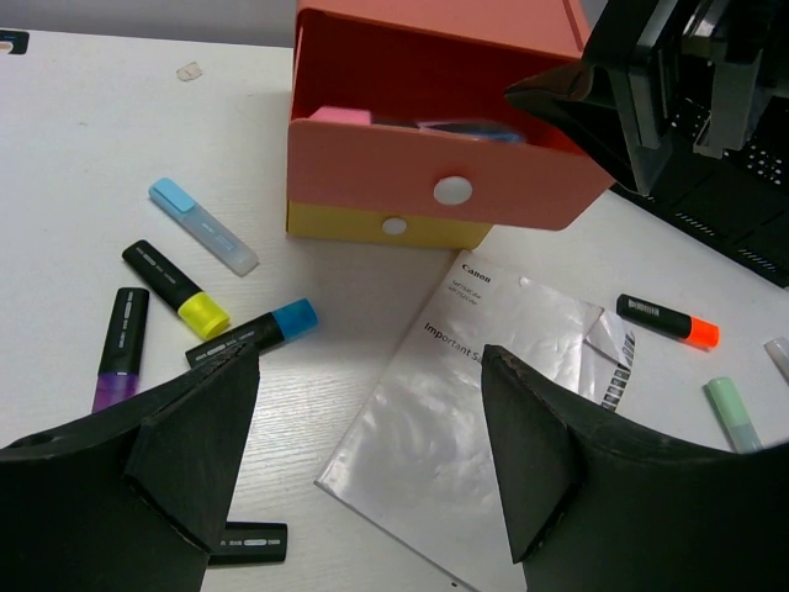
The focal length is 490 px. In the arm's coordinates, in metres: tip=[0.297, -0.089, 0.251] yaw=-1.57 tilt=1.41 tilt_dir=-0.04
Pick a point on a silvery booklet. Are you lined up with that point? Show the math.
Silvery booklet: pixel (425, 413)
Going straight down, the gripper lands at: (301, 482)
Offset right in the image ≈ 0.095 m
Offset up in the image ≈ 0.056 m
Image right, in the arm's axes = (cos(yaw), sin(yaw)) = (cos(-1.57), sin(-1.57)) = (0.001, -1.000)
Image up, in the arm's axes = (-sin(yaw), cos(yaw)) = (1.000, 0.001)
Move = offset right × image right + offset up × image up = 0.095 × (0.001, -1.000) + 0.056 × (1.000, 0.001) = (0.056, -0.095) m
New position = tip + move = (0.297, -0.089) + (0.056, -0.095) = (0.353, -0.184) m
Distance to move = √(0.056² + (-0.095)²) = 0.110 m
Lined up (within 0.02 m)? 0.110 ≥ 0.02, so no
